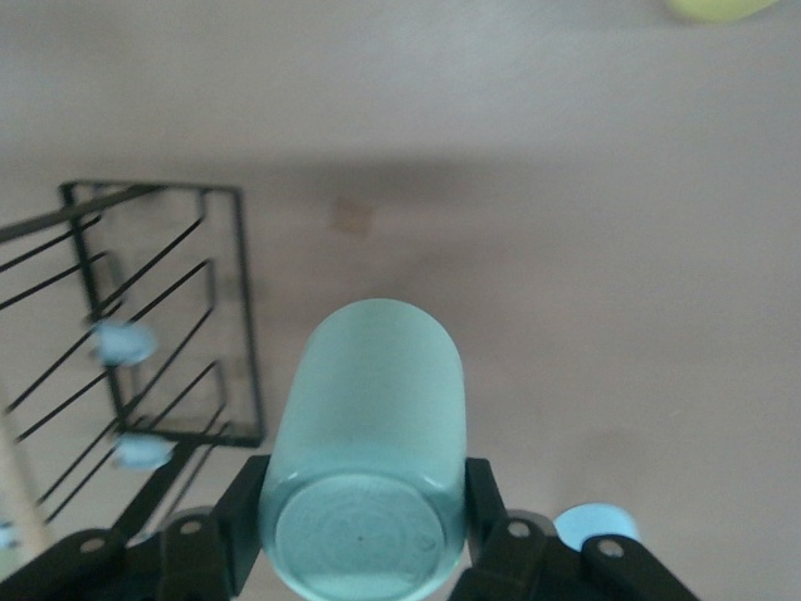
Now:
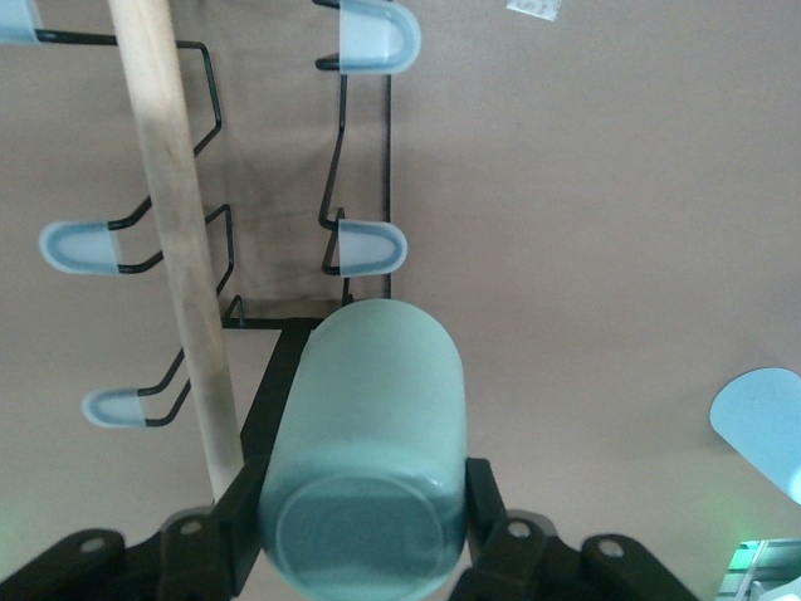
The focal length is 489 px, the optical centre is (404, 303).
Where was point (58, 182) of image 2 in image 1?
[13, 327]
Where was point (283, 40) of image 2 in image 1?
[167, 244]
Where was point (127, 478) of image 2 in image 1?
hidden
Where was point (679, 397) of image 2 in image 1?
hidden
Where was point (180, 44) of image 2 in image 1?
[94, 245]
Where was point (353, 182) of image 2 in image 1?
[227, 340]
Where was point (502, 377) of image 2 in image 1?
hidden
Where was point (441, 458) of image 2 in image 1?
moved
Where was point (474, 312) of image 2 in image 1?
hidden
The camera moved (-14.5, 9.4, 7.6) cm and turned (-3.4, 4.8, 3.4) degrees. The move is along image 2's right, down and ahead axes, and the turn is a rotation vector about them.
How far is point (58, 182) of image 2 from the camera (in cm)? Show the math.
Same point in image 1: (13, 327)
Lens distortion: small
With the camera's turn undone = (13, 327) rotated by (3.4, -4.8, -3.4) degrees = (-56, 325)
Shift in y = 325 - 182 = 143 px
Pixels from centre = 325 - 303 = 22 px
Depth = (focal length * move down - pixels from centre * move ahead) / shift = (489 * 9.4 - 22 * 7.6) / 143 = (4596.6 - 167.2) / 143 = 4429.4 / 143 = 31.0 cm
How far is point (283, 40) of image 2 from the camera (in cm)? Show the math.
Same point in image 1: (167, 244)
Lens distortion: small
With the camera's turn undone = (167, 244) rotated by (3.4, -4.8, -3.4) degrees = (108, 227)
Shift in y = 227 - 40 = 187 px
Pixels from centre = 227 - 303 = -76 px
Depth = (focal length * move down - pixels from centre * move ahead) / shift = (489 * 9.4 - (-76) * 7.6) / 187 = (4596.6 - (-577.6)) / 187 = 5174.2 / 187 = 27.7 cm
